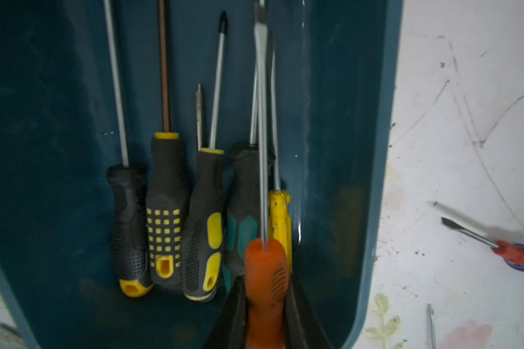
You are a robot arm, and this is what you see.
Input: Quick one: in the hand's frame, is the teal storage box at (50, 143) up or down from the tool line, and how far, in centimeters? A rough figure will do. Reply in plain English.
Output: The up/down move of the end effector in its own frame that lines it up with the teal storage box at (50, 143) is 5cm up.
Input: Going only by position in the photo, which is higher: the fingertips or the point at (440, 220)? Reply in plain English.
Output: The point at (440, 220) is higher in the photo.
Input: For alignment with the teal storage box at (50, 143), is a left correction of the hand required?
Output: yep
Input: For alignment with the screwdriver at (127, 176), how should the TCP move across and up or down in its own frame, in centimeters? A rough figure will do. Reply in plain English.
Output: In gripper coordinates, pointing the fingers straight at the screwdriver at (127, 176) calls for a shift of 8cm to the left and 3cm up.
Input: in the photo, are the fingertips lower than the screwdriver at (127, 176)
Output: Yep.
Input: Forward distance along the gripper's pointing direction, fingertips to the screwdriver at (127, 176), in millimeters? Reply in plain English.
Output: The screwdriver at (127, 176) lies ahead of the gripper tips, along the gripper axis, by 47mm.
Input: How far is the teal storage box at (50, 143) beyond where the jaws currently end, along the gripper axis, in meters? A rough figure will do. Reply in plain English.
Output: The approach-axis offset between the TCP and the teal storage box at (50, 143) is 0.04m.
